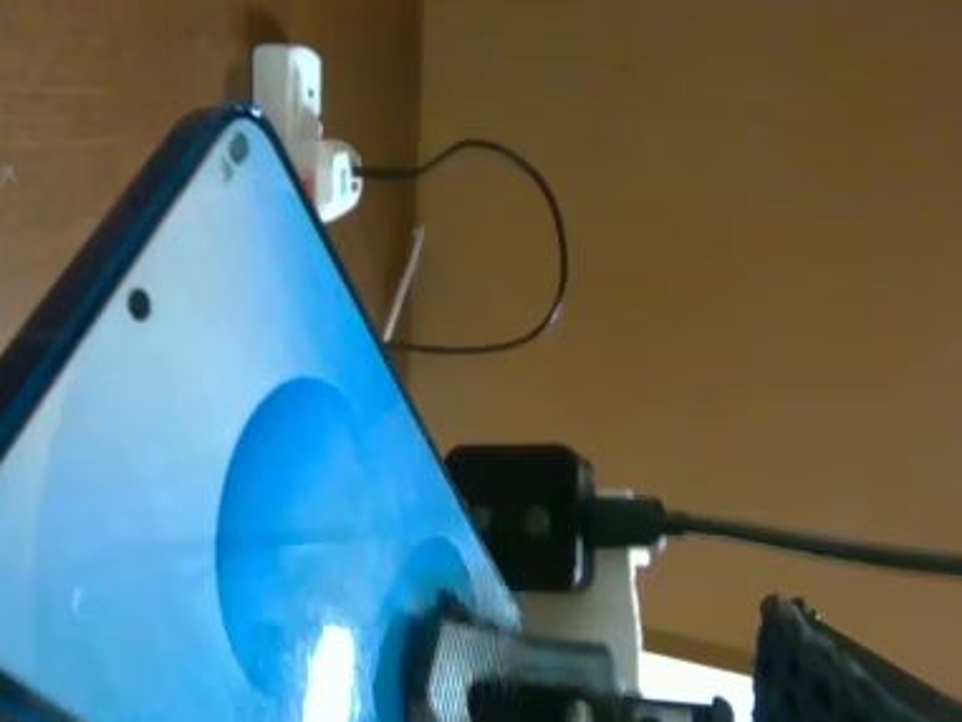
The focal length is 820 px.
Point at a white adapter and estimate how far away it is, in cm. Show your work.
Position in the image: (286, 64)
Edges: (272, 43), (340, 215)
Span in the image = sqrt((340 - 272)^2 + (215 - 43)^2) = 185 px
Actual span ≈ 11.3 cm
Depth = focal length * actual span / span in the image = 820 * 11.3 / 185 = 50.1 cm
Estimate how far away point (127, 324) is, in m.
0.085
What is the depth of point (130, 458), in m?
0.085
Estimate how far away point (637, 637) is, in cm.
22.7
